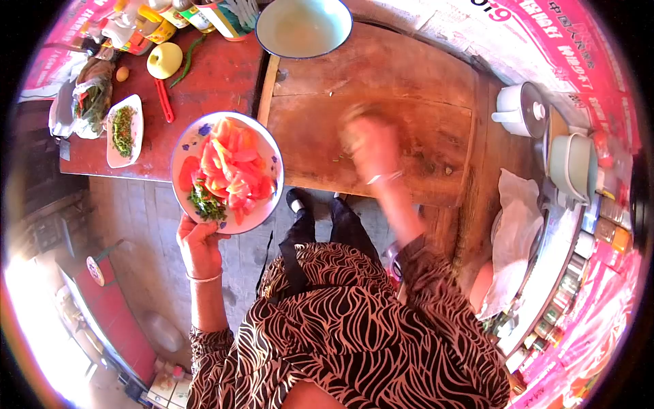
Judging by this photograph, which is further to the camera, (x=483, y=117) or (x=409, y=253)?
(x=483, y=117)

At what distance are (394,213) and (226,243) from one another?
1.268 m

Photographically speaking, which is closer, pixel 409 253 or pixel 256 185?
pixel 256 185

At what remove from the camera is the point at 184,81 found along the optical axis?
0.333 metres

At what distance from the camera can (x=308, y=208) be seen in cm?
112.5

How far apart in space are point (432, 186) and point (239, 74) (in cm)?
49.3

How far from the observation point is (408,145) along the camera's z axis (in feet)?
1.372

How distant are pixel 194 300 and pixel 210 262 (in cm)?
8.1

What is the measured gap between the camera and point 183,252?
0.258 metres

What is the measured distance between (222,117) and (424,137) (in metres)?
0.400

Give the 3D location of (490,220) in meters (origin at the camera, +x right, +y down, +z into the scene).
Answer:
(0.560, 0.060, 0.559)

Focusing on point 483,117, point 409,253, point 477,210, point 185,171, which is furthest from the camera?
point 477,210

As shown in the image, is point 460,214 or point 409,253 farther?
point 460,214

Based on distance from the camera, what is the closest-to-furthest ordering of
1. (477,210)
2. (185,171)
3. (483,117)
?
(185,171) → (483,117) → (477,210)

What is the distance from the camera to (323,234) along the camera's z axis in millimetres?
1240

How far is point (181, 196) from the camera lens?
28.0 centimetres

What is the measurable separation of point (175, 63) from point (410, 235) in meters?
0.633

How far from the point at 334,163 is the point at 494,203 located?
57.1cm

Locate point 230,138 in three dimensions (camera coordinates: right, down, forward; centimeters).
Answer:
(-13.4, -9.1, 26.4)

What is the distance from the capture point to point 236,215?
0.311m

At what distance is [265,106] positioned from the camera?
1.247 feet

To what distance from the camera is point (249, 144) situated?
0.278 m

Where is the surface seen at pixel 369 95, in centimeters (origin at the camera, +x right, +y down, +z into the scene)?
(8.7, -22.0, 38.6)
